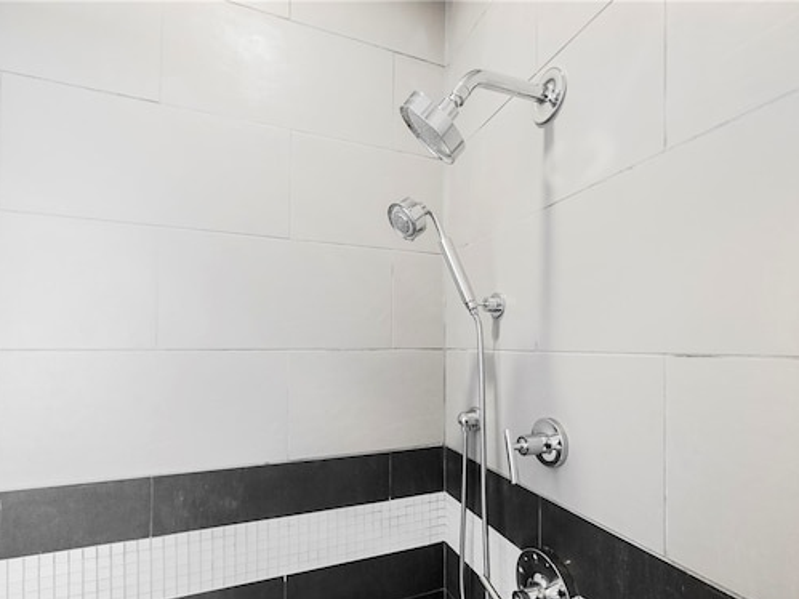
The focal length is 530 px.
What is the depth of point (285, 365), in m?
1.262
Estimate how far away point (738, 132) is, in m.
0.681
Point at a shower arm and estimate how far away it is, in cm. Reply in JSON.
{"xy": [500, 87], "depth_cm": 94.8}
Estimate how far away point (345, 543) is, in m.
1.325
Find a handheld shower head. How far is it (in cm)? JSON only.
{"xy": [417, 225], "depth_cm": 106.2}
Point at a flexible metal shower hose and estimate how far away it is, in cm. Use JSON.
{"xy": [482, 502], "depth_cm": 116.5}
